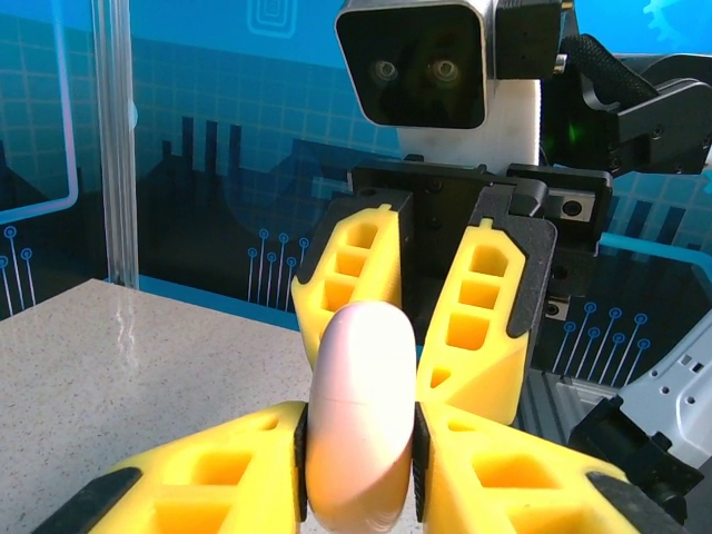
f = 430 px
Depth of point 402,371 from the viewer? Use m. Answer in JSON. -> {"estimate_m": 0.079}
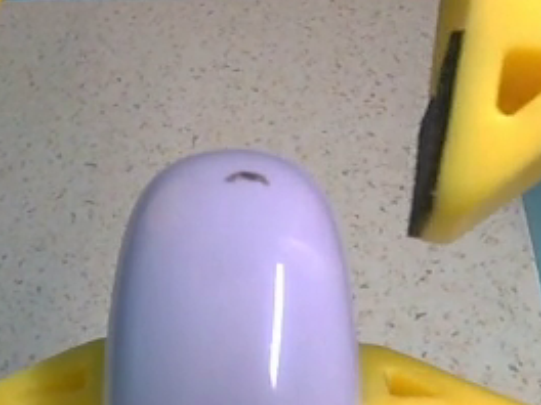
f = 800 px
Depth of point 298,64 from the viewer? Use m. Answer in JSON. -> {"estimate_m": 0.541}
